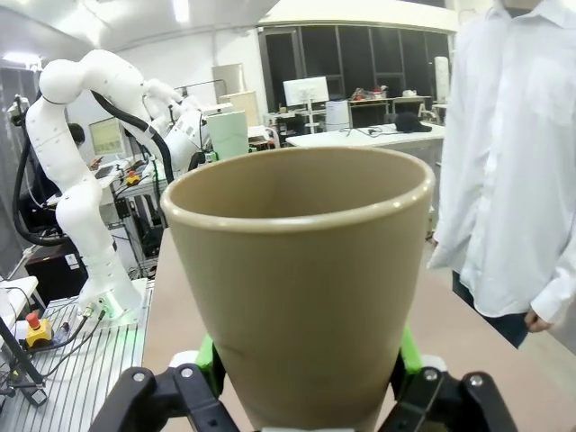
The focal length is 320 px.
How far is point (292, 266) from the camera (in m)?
0.06
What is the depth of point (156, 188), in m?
2.18
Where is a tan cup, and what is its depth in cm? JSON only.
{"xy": [299, 242], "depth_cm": 6.1}
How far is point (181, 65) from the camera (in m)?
5.45
